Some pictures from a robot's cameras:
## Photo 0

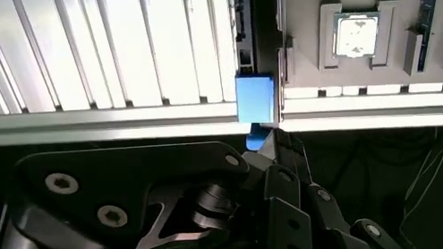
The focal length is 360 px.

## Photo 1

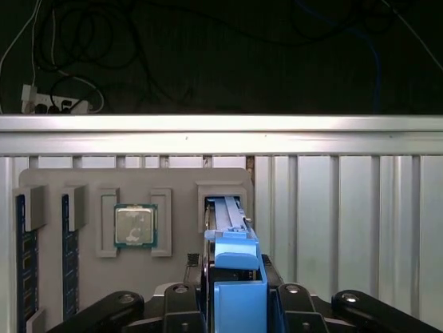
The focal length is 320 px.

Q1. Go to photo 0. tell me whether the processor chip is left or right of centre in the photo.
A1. right

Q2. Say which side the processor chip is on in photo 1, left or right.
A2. left

